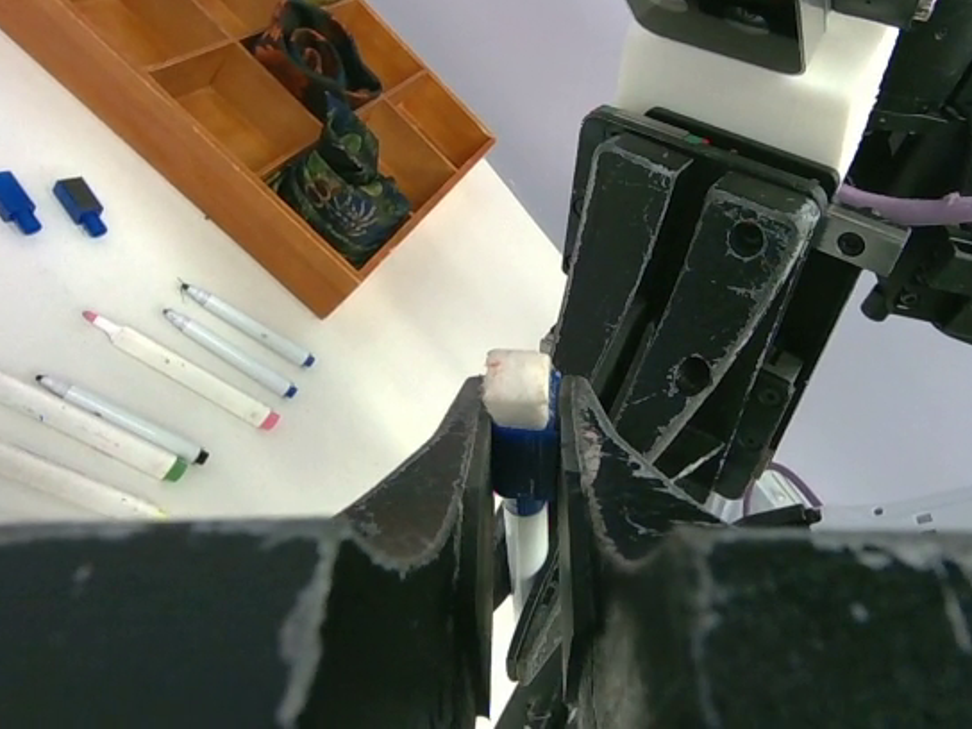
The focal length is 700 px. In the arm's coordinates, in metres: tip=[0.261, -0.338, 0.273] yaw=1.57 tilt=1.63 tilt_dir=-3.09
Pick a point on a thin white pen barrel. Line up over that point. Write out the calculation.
Thin white pen barrel: pixel (20, 397)
Going straight down, the gripper lands at: (133, 677)
Error right in the picture ≈ -0.090 m
Error up in the picture ≈ 0.096 m
Picture right, in the arm's axes = (cos(yaw), sin(yaw)) = (cos(1.57), sin(1.57)) = (0.001, 1.000)
Picture up, in the arm's axes = (-sin(yaw), cos(yaw)) = (-1.000, 0.001)
Move = error right * picture right + error up * picture up = -0.090 * (0.001, 1.000) + 0.096 * (-1.000, 0.001) = (-0.096, -0.090) m
New position = tip + move = (0.261, -0.338) + (-0.096, -0.090) = (0.165, -0.428) m
Distance to move = sqrt((-0.096)^2 + (-0.090)^2) = 0.132 m
Lined up before the move (within 0.02 m)? 0.132 >= 0.02, so no
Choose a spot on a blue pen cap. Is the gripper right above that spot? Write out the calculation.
Blue pen cap: pixel (524, 456)
Going straight down, the gripper lands at: (133, 677)
Error right in the picture ≈ -0.010 m (measured in the arm's xy plane; from this camera angle, the point appears right of the landing spot)
Error up in the picture ≈ -0.026 m (measured in the arm's xy plane; from this camera angle, the point appears above the landing spot)
Picture right, in the arm's axes = (cos(yaw), sin(yaw)) = (cos(1.57), sin(1.57)) = (0.001, 1.000)
Picture up, in the arm's axes = (-sin(yaw), cos(yaw)) = (-1.000, 0.001)
Move = error right * picture right + error up * picture up = -0.010 * (0.001, 1.000) + (-0.026) * (-1.000, 0.001) = (0.026, -0.010) m
New position = tip + move = (0.261, -0.338) + (0.026, -0.010) = (0.287, -0.348) m
Distance to move = sqrt(0.026^2 + (-0.010)^2) = 0.028 m
Lined up (within 0.02 m)? 0.028 >= 0.02, so no
